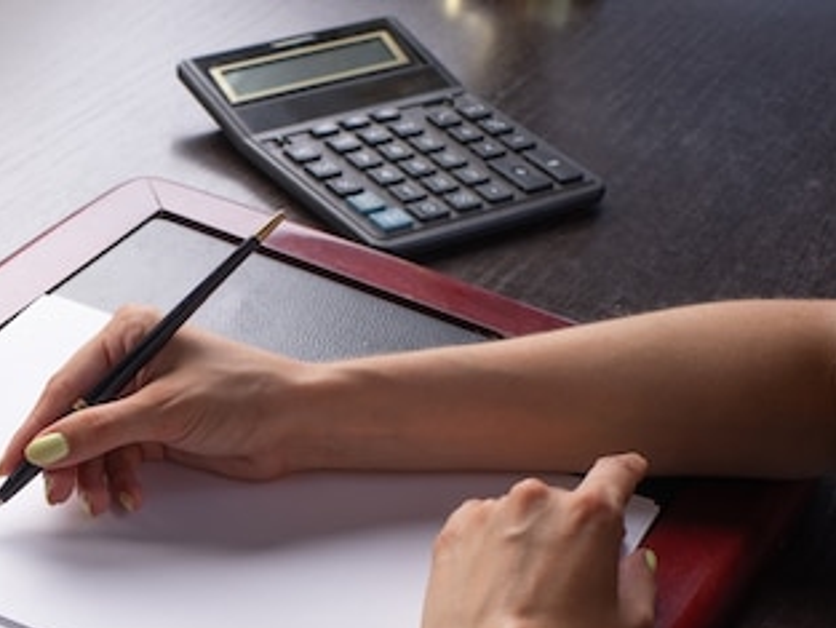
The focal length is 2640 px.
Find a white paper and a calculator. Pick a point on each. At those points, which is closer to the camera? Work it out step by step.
White paper: pixel (156, 570), depth ~ 92.7 cm
Calculator: pixel (383, 137), depth ~ 116.2 cm
Compare the depths: 92.7 < 116.2
Closer: white paper
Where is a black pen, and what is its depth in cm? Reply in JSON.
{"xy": [145, 351], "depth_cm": 98.0}
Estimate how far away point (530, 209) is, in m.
1.120
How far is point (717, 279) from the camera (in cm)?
109.7
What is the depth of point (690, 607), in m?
0.906
